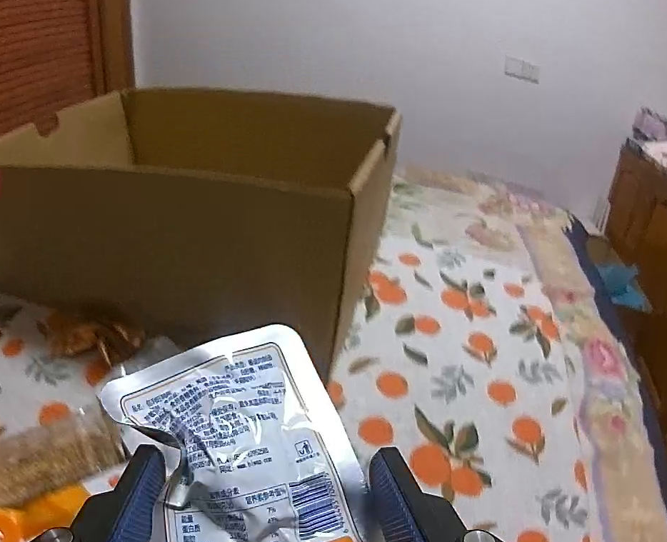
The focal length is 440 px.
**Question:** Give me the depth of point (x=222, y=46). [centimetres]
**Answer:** That's 199.0 cm.

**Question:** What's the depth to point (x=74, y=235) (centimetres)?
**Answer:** Somewhere near 23.7 cm.

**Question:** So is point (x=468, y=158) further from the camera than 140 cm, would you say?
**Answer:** yes

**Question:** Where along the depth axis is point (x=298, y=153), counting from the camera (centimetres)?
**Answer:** Close to 42.4 cm.

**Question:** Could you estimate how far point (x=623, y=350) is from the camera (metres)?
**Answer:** Point (x=623, y=350) sits about 0.793 m away.

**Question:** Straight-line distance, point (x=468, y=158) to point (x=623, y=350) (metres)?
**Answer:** I'd say 1.463 m.

